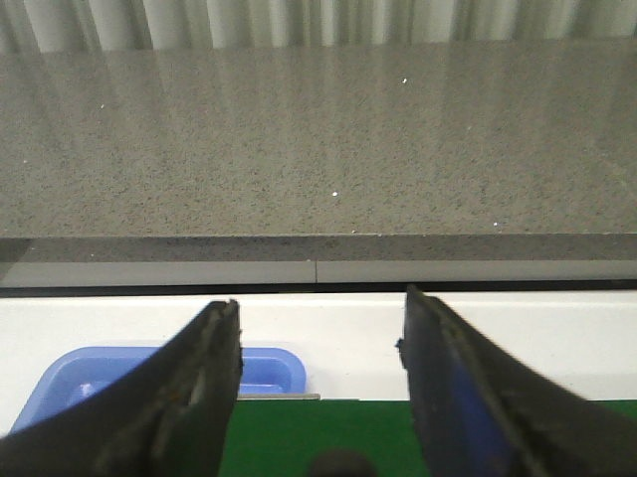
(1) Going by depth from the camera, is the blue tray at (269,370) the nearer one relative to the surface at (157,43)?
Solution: yep
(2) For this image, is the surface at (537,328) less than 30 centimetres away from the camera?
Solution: nope
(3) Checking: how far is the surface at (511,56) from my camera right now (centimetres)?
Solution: Roughly 94.0 centimetres from the viewpoint.
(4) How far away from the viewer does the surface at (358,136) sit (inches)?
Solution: Estimated at 28.2 inches.
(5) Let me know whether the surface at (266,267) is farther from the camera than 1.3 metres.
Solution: nope
